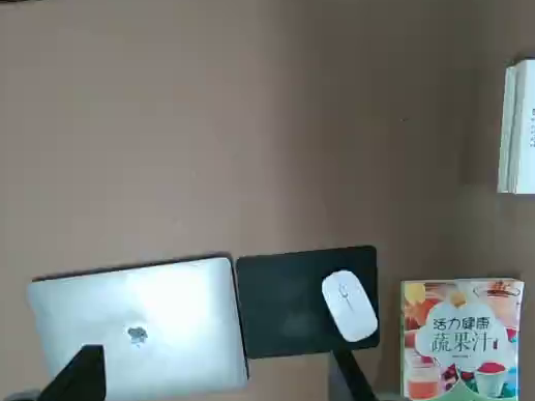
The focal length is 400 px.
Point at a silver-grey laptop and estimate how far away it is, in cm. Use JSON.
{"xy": [164, 320], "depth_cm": 59.8}
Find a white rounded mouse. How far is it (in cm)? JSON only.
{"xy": [346, 297], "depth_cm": 58.1}
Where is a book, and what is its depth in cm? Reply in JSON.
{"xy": [461, 323], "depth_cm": 59.8}
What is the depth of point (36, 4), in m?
0.532
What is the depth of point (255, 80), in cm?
55.0
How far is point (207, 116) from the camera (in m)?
0.558
